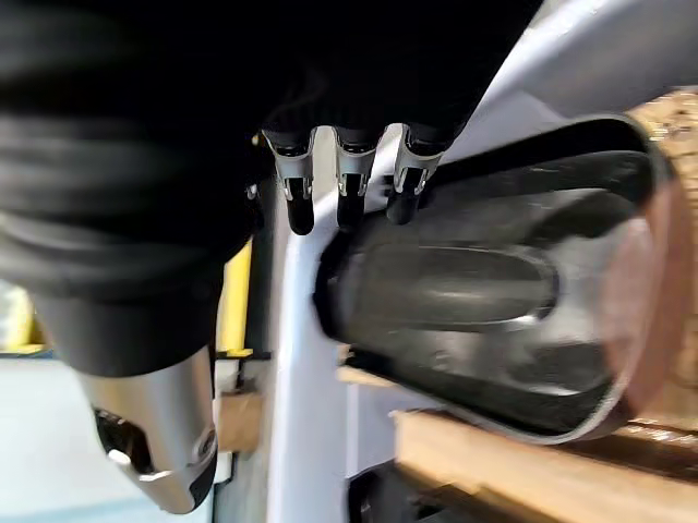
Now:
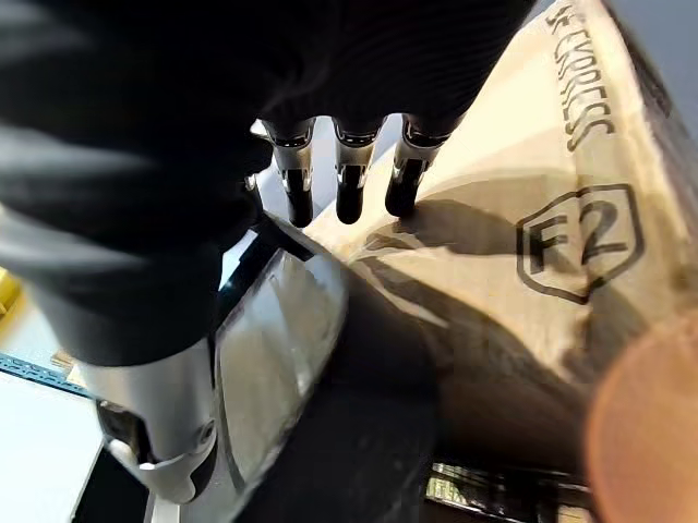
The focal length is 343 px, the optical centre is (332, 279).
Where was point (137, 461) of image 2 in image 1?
on the gripper
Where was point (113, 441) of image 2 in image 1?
on the gripper
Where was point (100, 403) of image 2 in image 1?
on the gripper
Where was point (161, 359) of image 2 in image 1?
on the gripper
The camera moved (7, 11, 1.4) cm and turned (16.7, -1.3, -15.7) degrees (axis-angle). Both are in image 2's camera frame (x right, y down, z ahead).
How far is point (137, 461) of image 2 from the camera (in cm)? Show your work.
Match in image 1: it moves with the camera, so can't triangulate
Estimated depth ~ 7.5 cm
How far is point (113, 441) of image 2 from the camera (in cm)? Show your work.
Match in image 1: it moves with the camera, so can't triangulate
Estimated depth ~ 7.2 cm
